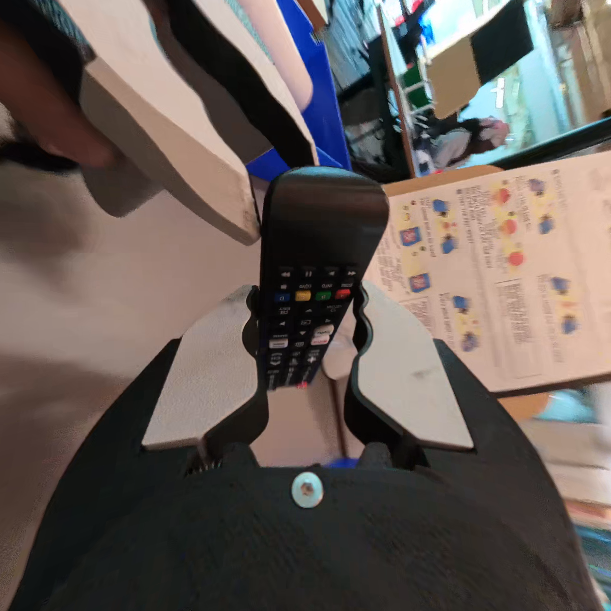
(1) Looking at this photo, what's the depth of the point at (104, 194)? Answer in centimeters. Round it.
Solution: 10
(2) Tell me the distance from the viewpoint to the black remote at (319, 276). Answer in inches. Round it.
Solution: 4
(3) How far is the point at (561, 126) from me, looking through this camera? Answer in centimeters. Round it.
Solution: 465
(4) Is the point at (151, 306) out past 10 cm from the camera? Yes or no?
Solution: Yes
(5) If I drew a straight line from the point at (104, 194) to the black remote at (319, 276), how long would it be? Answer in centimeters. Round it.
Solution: 9
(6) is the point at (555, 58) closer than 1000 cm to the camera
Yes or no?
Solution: Yes
